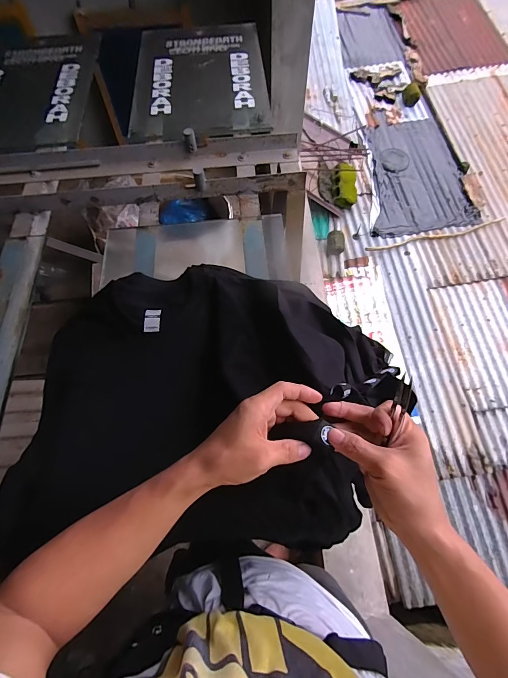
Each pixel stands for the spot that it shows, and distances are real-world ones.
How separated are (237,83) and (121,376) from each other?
104.0 centimetres

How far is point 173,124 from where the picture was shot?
3.319 ft

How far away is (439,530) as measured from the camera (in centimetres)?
29.1

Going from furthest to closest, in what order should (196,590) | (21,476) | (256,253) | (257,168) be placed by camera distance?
(257,168), (256,253), (21,476), (196,590)

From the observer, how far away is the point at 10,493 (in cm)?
54.8

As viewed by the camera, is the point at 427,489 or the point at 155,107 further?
the point at 155,107

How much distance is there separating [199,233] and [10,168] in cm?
70.7

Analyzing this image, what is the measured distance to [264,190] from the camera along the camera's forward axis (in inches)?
33.23

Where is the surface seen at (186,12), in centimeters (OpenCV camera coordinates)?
(-36.5, -175.6, 179.6)

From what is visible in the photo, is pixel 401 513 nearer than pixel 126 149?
Yes

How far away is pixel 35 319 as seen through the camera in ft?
5.35

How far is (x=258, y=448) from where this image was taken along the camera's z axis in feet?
1.04

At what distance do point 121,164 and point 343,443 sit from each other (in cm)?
96.9

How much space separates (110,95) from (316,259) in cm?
177.4

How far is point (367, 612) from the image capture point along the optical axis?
98.7 centimetres

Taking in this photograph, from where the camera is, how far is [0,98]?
45.77 inches

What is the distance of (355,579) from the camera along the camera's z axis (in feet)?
3.36

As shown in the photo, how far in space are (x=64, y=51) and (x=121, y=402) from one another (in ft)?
4.75

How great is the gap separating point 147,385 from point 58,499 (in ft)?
0.68

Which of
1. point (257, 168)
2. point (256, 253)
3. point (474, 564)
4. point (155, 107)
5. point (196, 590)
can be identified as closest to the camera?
point (474, 564)

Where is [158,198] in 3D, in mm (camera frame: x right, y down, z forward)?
(-244, -358, 848)

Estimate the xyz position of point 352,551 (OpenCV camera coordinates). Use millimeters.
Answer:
(309, 668, 1049)

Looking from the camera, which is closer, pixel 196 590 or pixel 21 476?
pixel 196 590
